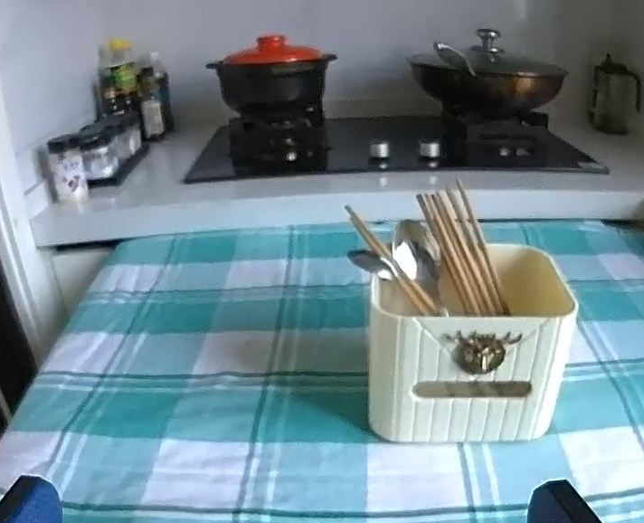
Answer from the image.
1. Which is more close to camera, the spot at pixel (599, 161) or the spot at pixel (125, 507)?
The spot at pixel (125, 507) sits closer.
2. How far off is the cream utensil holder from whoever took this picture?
Maybe 40.4 centimetres.
